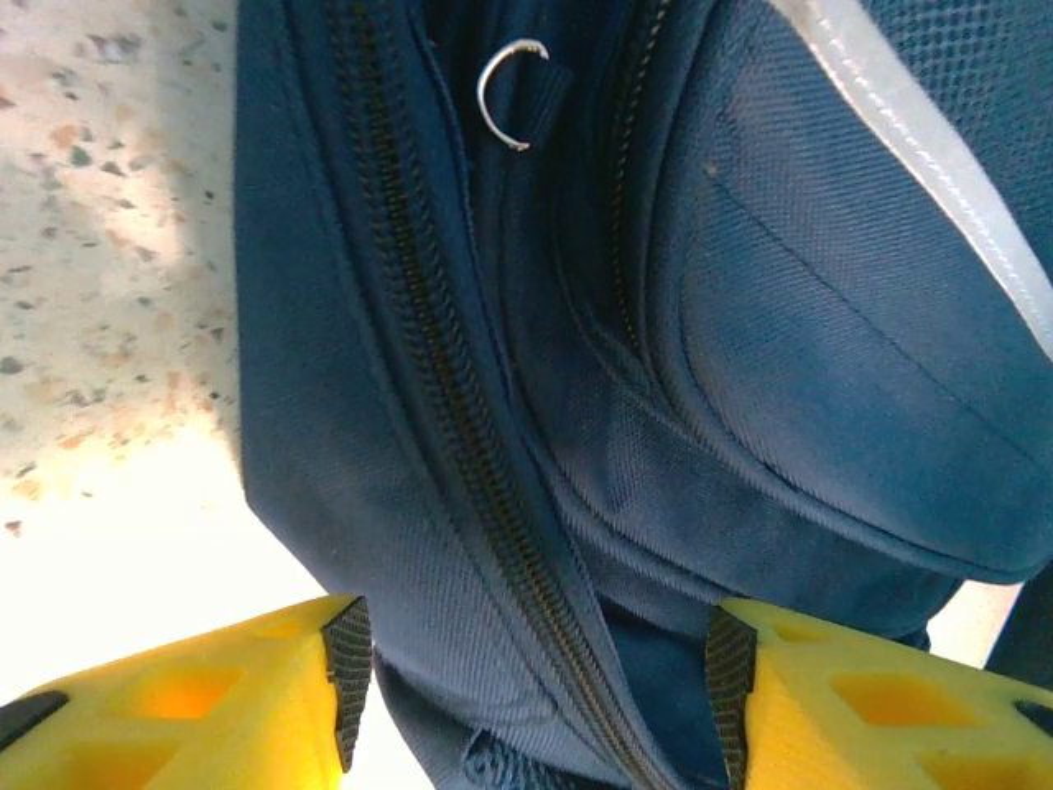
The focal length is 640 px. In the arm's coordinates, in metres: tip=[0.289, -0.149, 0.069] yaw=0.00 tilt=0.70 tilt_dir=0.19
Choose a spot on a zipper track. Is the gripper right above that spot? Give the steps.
Zipper track: pixel (477, 494)
Where the gripper would land: (482, 584)
Error right in the image ≈ 0.001 m
Error up in the image ≈ 0.016 m
Image right, in the arm's axes = (cos(yaw), sin(yaw)) = (cos(0.00), sin(0.00)) = (1.000, 0.000)
Image up, in the arm's axes = (-sin(yaw), cos(yaw)) = (0.000, 1.000)
Move = error right · image right + error up · image up = 0.001 · (1.000, 0.000) + 0.016 · (0.000, 1.000) = (0.001, 0.016) m
Target = tip + move = (0.289, -0.149) + (0.001, 0.016) = (0.290, -0.133) m
Distance to move = √(0.001² + 0.016²) = 0.016 m
Lined up (within 0.02 m)? 0.016 < 0.02, so yes
